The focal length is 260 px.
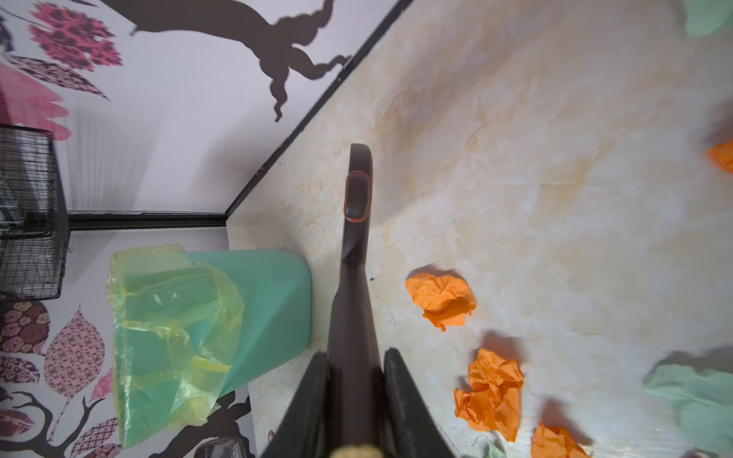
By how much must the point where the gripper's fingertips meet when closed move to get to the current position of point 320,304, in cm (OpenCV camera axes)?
(-6.3, 9.5, 36.7)

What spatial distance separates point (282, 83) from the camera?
0.454m

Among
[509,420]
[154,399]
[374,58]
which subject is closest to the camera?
[509,420]

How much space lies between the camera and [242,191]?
0.743 meters

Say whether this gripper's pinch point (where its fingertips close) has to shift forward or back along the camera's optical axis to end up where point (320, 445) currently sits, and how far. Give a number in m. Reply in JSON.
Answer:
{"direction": "back", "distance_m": 0.035}

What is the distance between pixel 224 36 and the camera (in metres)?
0.364

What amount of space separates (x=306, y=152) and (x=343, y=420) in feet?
1.524

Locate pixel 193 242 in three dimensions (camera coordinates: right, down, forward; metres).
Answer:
(-0.493, 0.069, 0.780)

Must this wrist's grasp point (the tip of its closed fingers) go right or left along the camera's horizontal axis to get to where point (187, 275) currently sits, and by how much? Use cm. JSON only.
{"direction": "left", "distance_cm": 21.9}

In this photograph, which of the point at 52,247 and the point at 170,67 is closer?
the point at 170,67

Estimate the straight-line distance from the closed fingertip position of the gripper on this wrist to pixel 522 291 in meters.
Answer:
0.216

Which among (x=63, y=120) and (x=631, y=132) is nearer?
(x=631, y=132)

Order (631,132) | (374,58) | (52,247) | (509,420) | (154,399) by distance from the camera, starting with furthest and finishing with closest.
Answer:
(52,247)
(374,58)
(154,399)
(509,420)
(631,132)

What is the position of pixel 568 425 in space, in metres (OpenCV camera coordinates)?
(0.181, 0.165, 0.218)

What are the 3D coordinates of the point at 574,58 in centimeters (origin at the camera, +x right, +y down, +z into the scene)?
(18.3, -12.4, 21.4)

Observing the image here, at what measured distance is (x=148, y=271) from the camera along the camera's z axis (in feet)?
1.024

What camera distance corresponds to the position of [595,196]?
205 millimetres

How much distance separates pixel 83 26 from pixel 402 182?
0.426m

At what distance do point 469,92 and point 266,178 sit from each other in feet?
1.544

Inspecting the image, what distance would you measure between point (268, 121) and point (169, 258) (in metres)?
0.304

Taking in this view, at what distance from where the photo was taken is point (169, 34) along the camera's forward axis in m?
0.342

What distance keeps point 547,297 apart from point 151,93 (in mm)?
585

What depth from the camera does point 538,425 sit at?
0.234 meters

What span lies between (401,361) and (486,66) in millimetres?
289

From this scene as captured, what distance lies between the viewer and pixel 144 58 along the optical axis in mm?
360

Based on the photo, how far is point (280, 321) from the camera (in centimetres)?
41.6

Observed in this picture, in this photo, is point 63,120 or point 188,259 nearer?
point 188,259
